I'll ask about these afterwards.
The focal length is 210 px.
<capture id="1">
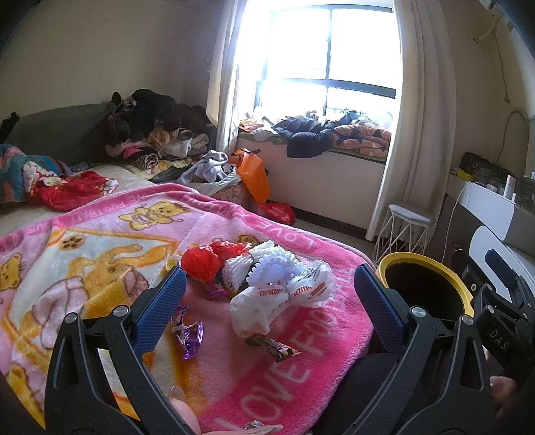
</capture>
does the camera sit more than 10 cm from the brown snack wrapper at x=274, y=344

Yes.

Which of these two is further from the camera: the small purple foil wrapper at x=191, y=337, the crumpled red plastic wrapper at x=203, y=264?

The crumpled red plastic wrapper.

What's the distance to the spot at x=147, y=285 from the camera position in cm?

29.4 cm.

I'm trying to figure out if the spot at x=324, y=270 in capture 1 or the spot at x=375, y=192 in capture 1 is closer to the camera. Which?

The spot at x=324, y=270 in capture 1.

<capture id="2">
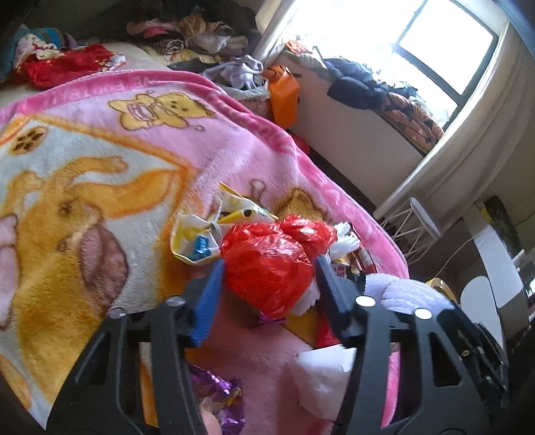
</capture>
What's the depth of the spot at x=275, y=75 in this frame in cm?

119.8 cm.

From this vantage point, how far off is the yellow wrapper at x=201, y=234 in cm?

15.6 cm.

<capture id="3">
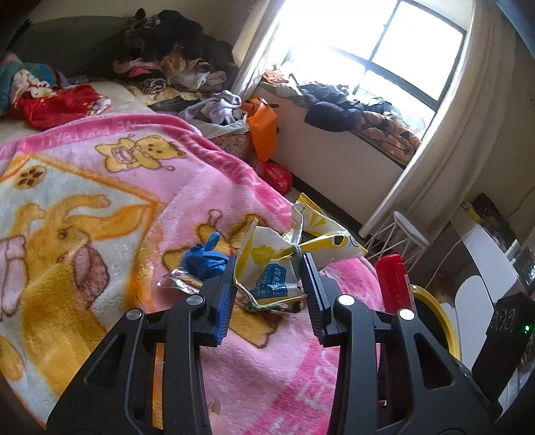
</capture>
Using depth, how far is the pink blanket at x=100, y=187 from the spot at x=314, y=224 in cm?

33.7 cm.

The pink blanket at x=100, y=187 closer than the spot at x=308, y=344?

No.

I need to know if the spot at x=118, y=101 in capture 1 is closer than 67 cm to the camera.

No.

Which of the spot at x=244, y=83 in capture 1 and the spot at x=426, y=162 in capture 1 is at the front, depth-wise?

The spot at x=426, y=162 in capture 1.

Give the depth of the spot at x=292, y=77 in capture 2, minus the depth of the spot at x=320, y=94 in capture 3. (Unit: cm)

-21.1 cm.

